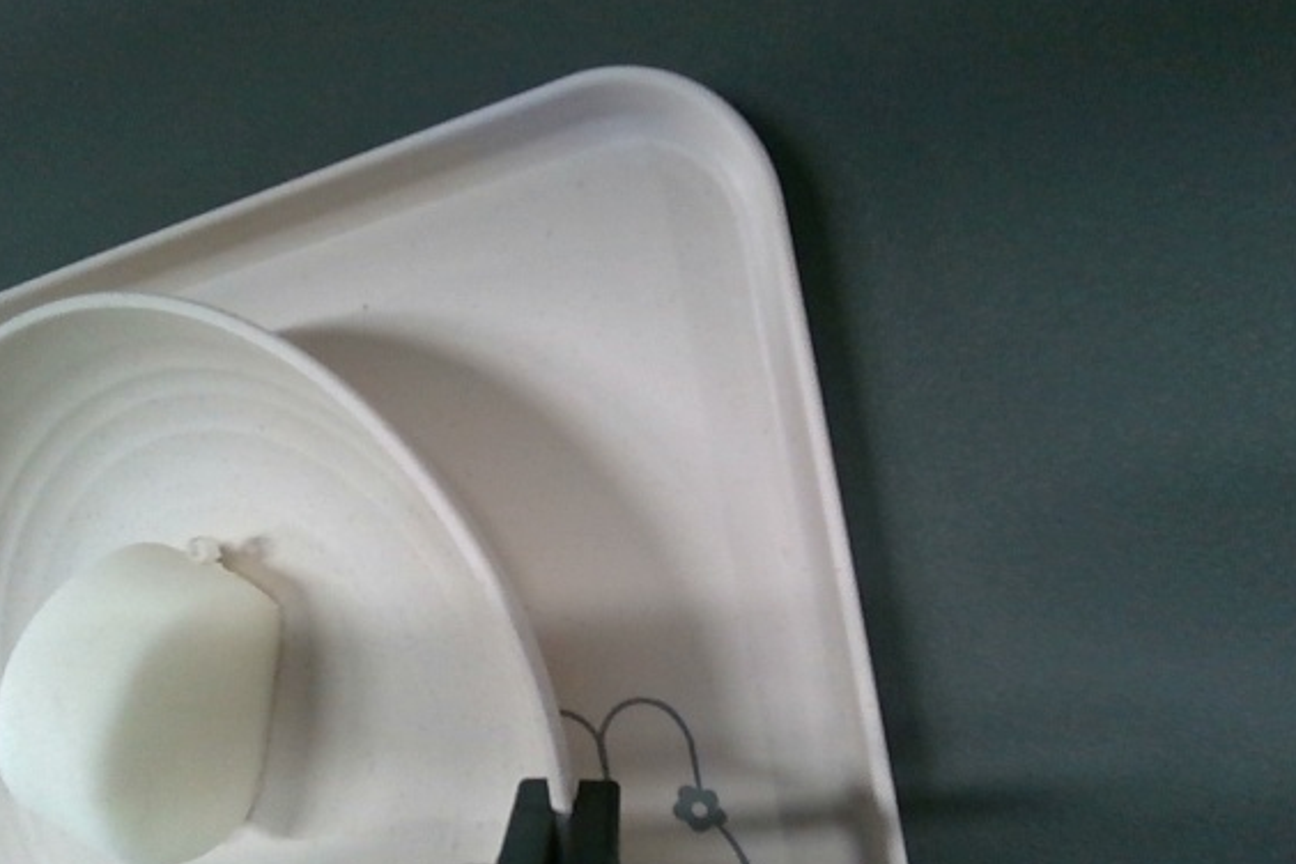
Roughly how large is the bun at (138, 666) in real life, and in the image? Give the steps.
Real size ≈ 5.5 cm
Endpoints: (114, 856), (154, 543)
Apparent size = sqrt((154 - 114)^2 + (856 - 543)^2) = 316 px
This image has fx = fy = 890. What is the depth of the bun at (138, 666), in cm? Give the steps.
Depth = focal length * real size / apparent size = 890 * 5.5 / 316 = 15.5 cm
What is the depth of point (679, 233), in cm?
17.3
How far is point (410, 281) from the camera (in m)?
0.194
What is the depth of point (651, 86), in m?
0.167
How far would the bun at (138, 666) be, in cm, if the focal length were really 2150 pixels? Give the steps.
Depth = focal length * real size / apparent size = 2150 * 5.5 / 316 = 37.4 cm
